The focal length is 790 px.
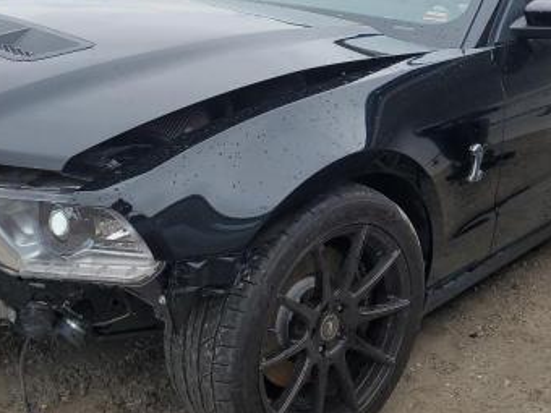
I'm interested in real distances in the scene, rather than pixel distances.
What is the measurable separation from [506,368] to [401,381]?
0.40 meters

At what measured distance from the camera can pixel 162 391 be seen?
8.12 ft

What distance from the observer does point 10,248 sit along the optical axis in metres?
1.71

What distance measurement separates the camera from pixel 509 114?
2.61 metres

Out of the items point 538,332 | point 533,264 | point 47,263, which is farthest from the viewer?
point 533,264

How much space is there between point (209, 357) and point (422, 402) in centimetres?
94

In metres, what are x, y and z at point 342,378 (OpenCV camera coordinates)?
(0.18, 0.47, 2.21)

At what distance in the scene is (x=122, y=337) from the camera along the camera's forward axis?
1.95 meters

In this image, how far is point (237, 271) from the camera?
1836 millimetres

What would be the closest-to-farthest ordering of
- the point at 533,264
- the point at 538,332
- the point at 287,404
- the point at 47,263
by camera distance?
1. the point at 47,263
2. the point at 287,404
3. the point at 538,332
4. the point at 533,264

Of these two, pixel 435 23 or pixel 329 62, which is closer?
pixel 329 62

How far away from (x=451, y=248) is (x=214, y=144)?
1.03 meters

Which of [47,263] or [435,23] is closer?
[47,263]

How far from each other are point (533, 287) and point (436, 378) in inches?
35.7

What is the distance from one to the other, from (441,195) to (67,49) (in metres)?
1.17

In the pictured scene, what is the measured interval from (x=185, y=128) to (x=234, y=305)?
43cm

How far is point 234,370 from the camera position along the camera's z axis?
6.10 feet

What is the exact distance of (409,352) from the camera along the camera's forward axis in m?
2.40

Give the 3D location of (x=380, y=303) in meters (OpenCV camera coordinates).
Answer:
(0.30, 0.27, 2.28)

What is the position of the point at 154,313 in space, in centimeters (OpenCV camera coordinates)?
(-28, 25, 185)

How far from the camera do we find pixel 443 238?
2.47 meters

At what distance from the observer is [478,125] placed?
2472 mm
